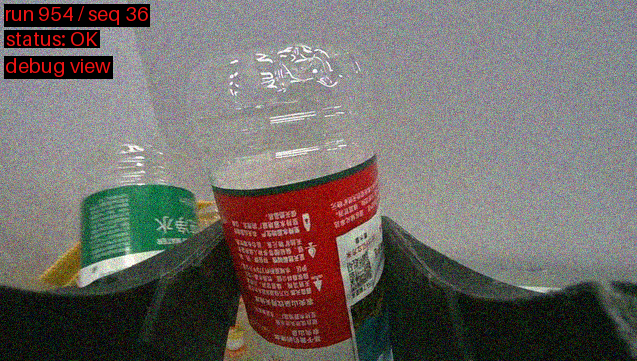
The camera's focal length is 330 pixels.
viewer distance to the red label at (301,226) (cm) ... 9.3
